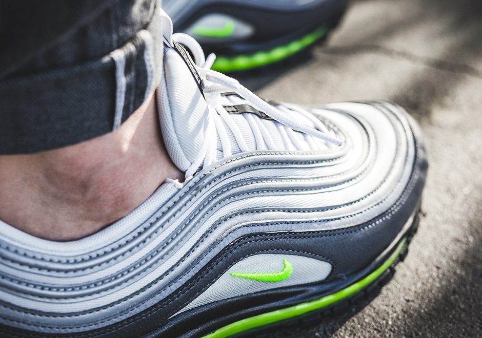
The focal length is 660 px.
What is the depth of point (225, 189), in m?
0.333
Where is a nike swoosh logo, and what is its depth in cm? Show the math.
Position in the image: (268, 275)
Opposite edges: (231, 275), (292, 271)
Size in pixels = sqrt((292 - 231)^2 + (275 - 271)^2) = 61 px
Physical size: about 3.3 cm
Distance from the camera = focal length * physical size / size in pixels = 660 * 3.3 / 61 = 35.7 cm
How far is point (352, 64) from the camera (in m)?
0.628
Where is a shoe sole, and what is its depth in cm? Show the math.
Position in the image: (275, 50)
Opposite edges: (216, 70), (342, 16)
Size in pixels = sqrt((342 - 216)^2 + (70 - 16)^2) = 137 px
Physical size: about 12.6 cm
Distance from the camera = focal length * physical size / size in pixels = 660 * 12.6 / 137 = 60.7 cm
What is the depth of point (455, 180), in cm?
46.9
